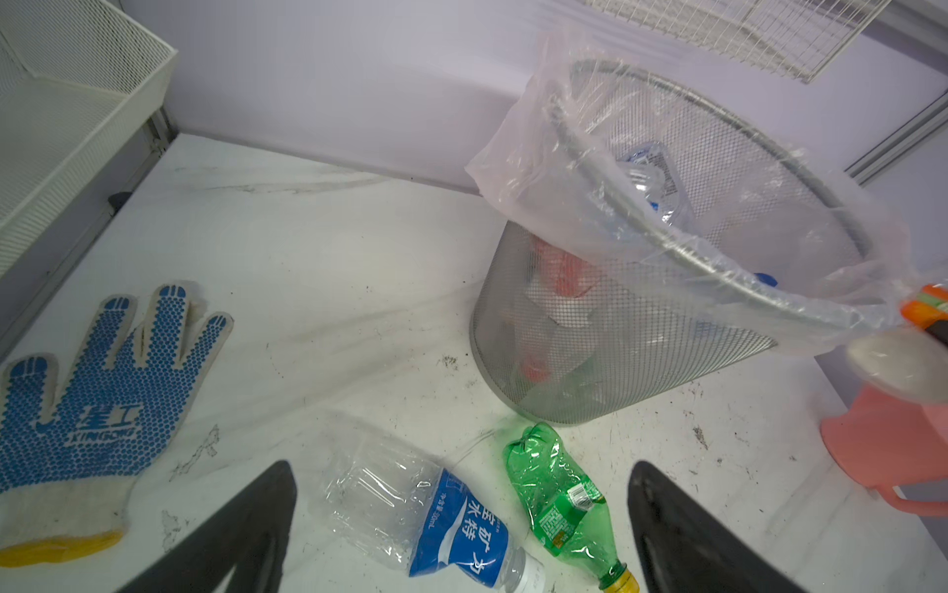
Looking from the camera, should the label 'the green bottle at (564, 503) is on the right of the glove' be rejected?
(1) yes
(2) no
2
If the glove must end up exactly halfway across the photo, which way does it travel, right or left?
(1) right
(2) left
1
